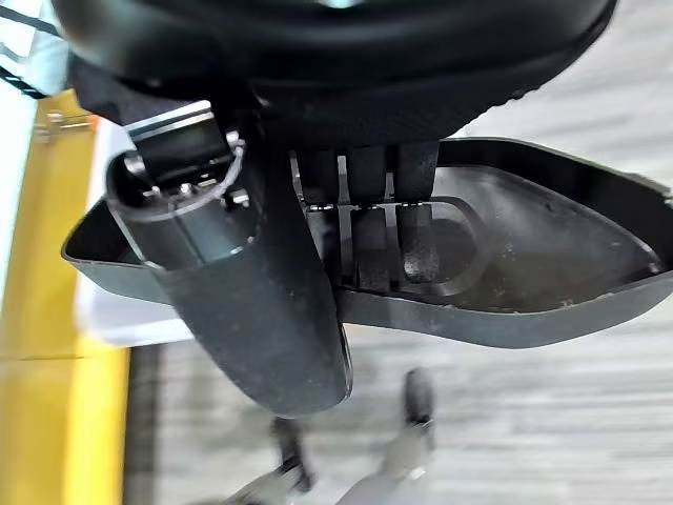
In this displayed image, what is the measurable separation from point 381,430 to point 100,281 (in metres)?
0.73

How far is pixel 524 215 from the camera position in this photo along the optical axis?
6.40 inches

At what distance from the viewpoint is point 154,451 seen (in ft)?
3.04

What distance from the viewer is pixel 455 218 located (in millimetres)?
163

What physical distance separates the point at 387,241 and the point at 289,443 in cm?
83.1

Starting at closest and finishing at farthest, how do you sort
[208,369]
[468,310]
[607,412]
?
1. [468,310]
2. [607,412]
3. [208,369]

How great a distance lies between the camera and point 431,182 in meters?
0.11

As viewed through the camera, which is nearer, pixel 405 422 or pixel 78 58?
pixel 78 58

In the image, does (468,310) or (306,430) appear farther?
(306,430)

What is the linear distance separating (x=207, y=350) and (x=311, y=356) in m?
0.02

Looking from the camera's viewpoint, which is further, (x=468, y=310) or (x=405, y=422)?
(x=405, y=422)

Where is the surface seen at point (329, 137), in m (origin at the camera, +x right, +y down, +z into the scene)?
(-0.001, -0.027, 0.068)

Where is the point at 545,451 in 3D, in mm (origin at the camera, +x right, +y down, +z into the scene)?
(426, 388, 641)

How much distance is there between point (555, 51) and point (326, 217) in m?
0.09

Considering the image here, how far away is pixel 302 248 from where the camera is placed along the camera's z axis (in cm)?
6.9

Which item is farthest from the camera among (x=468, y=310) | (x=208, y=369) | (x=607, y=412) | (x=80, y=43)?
(x=208, y=369)

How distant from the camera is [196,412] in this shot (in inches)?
36.01

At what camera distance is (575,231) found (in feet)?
0.51

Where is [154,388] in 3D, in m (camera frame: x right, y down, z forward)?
(-0.564, 0.397, 0.984)

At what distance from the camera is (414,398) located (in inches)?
28.71

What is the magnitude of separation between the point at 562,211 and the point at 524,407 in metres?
0.67

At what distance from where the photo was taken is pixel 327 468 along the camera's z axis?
2.468 feet

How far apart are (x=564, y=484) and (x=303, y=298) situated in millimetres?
837
